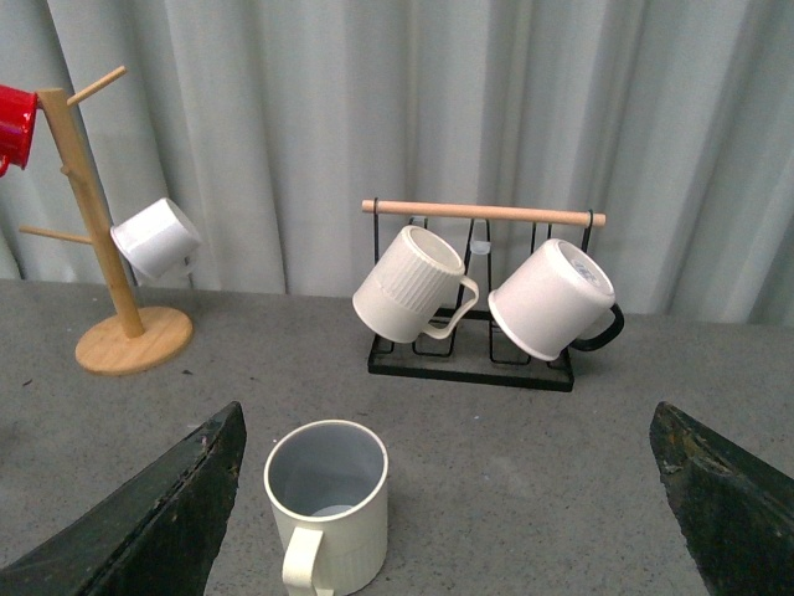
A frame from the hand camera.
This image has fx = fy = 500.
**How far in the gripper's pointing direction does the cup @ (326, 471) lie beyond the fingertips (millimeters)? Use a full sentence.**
Ignoring sideways offset, the cup @ (326, 471) is ahead of the fingertips along the tool axis by 190 mm.

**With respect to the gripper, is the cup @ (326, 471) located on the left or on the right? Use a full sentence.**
From the hand's current position, the cup @ (326, 471) is to the left.

